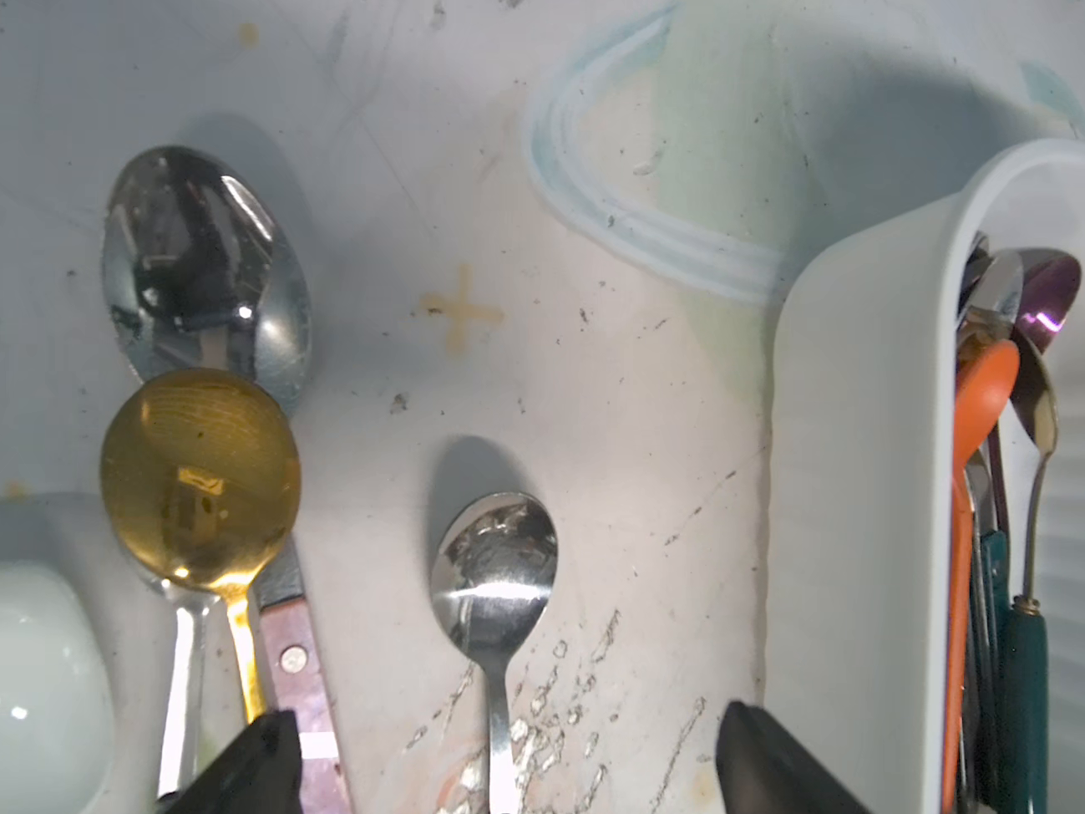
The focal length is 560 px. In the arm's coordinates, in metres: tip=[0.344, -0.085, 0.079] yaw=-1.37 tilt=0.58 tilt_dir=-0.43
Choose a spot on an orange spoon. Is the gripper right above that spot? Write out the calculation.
Orange spoon: pixel (986, 383)
Spot straight below the gripper: (434, 597)
Error right in the image ≈ 0.184 m
Error up in the image ≈ 0.052 m
Image right, in the arm's axes = (cos(yaw), sin(yaw)) = (cos(-1.37), sin(-1.37)) = (0.199, -0.980)
Image up, in the arm's axes = (-sin(yaw), cos(yaw)) = (0.980, 0.199)
Move = error right × image right + error up × image up = 0.184 × (0.199, -0.980) + 0.052 × (0.980, 0.199) = (0.088, -0.170) m
Goal = tip + move = (0.344, -0.085) + (0.088, -0.170) = (0.432, -0.255) m
Length of the move = √(0.088² + (-0.170)²) = 0.191 m
Lined up (within 0.02 m)? 0.191 ≥ 0.02, so no
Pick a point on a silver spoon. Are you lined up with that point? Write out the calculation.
Silver spoon: pixel (495, 564)
Spot straight below the gripper: (434, 597)
Error right in the image ≈ 0.013 m
Error up in the image ≈ 0.010 m
Image right, in the arm's axes = (cos(yaw), sin(yaw)) = (cos(-1.37), sin(-1.37)) = (0.199, -0.980)
Image up, in the arm's axes = (-sin(yaw), cos(yaw)) = (0.980, 0.199)
Move = error right × image right + error up × image up = 0.013 × (0.199, -0.980) + 0.010 × (0.980, 0.199) = (0.012, -0.011) m
Goal = tip + move = (0.344, -0.085) + (0.012, -0.011) = (0.356, -0.096) m
Length of the move = √(0.012² + (-0.011)²) = 0.016 m
Lined up (within 0.02 m)? 0.016 < 0.02, so yes
